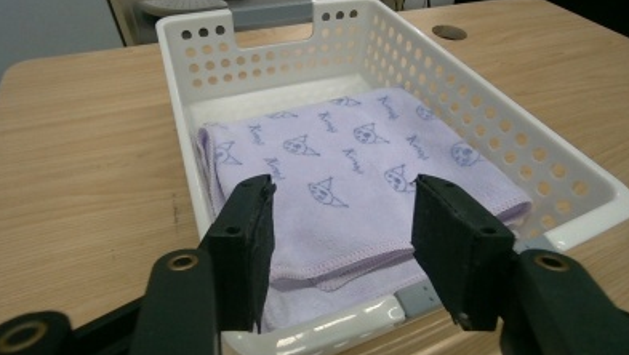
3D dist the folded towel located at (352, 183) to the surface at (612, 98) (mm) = 354
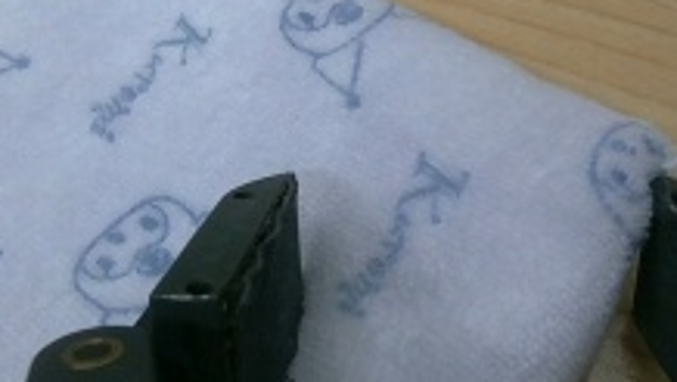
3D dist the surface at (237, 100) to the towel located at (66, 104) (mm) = 32
